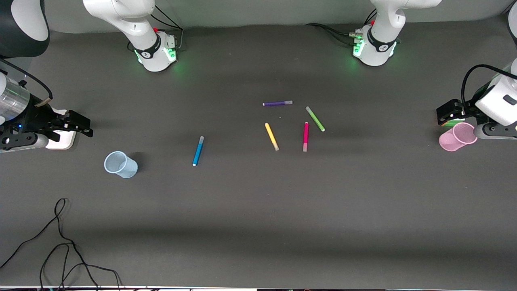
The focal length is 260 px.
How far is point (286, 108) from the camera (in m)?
1.167
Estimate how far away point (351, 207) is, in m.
1.009
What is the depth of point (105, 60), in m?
1.312
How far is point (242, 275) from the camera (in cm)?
94.6
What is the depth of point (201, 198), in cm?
104.8
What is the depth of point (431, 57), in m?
1.232
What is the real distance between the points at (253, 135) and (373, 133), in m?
0.506
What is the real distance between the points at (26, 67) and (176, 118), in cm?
86.0
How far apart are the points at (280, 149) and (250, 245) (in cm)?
39.6
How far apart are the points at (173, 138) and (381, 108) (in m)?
0.913
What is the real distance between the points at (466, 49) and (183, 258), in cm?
154.7
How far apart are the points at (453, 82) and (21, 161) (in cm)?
193.3
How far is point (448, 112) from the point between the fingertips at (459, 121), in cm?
10.5
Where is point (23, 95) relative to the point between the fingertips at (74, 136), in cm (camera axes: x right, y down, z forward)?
2.4, -7.2, -17.8
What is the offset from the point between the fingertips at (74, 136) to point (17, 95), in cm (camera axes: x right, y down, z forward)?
2.3, -7.2, -19.0
